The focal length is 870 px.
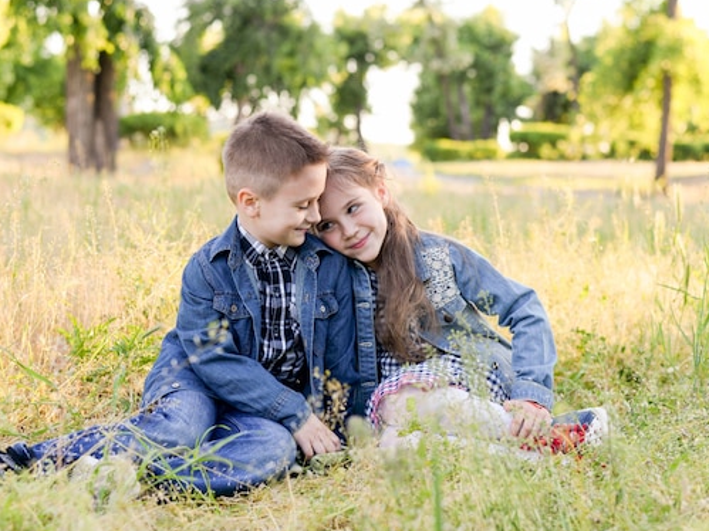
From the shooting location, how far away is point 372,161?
3235mm

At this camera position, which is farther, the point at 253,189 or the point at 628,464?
the point at 253,189

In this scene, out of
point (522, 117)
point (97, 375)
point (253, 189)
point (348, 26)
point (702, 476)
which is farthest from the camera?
point (522, 117)

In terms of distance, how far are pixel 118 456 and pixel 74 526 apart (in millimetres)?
417

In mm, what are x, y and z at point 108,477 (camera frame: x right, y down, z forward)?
(-690, 597, 2435)

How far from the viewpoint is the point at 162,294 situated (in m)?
4.00

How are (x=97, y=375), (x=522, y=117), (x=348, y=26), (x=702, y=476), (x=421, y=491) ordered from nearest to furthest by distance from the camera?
(x=421, y=491)
(x=702, y=476)
(x=97, y=375)
(x=348, y=26)
(x=522, y=117)

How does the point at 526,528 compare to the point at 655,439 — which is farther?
the point at 655,439

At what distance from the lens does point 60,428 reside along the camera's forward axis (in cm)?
315

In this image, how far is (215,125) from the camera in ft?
76.6

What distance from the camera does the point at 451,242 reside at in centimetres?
327

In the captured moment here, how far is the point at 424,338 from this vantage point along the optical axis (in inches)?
124

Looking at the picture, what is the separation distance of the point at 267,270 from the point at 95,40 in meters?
7.99

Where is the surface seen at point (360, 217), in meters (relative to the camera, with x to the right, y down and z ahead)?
(0.02, -0.17, 3.09)

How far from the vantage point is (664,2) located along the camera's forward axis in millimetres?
14039

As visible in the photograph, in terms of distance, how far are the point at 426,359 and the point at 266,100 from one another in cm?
1630

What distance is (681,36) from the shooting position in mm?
13242

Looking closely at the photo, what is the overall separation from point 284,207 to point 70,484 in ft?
3.98

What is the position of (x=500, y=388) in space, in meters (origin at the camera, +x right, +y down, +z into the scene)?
(0.51, 0.43, 3.07)

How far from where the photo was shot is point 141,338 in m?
3.60

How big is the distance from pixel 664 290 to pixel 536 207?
2300 millimetres

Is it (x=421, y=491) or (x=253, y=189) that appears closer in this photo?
(x=421, y=491)

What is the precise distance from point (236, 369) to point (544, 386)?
105 cm
